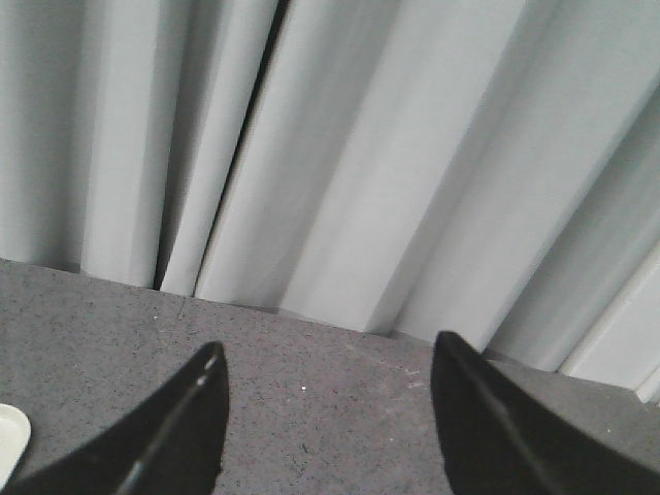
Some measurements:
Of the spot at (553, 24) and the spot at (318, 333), the spot at (318, 333) is lower.
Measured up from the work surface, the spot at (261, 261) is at 63 mm.
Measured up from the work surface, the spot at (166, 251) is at 53 mm.
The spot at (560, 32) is 418 mm above the work surface.
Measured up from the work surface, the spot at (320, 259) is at 80 mm.
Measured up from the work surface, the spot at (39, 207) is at 74 mm.
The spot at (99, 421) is 0 mm above the work surface.
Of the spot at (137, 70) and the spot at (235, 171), the spot at (235, 171) is lower.
